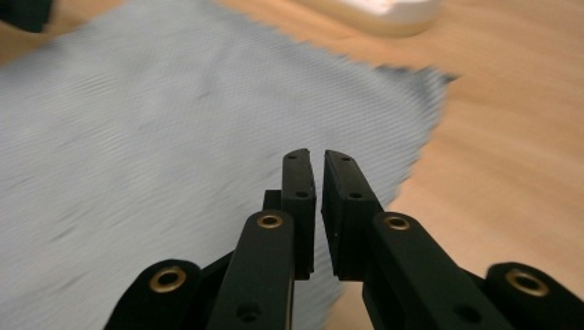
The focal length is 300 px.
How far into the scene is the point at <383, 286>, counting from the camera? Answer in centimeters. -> ~6.4 centimeters
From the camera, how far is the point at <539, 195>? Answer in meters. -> ~0.141 meters
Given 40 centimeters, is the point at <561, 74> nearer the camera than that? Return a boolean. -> true
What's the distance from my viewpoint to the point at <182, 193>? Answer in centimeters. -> ~14.2 centimeters
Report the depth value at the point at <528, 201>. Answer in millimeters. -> ~140 millimeters
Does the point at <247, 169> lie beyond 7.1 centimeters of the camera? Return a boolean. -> true
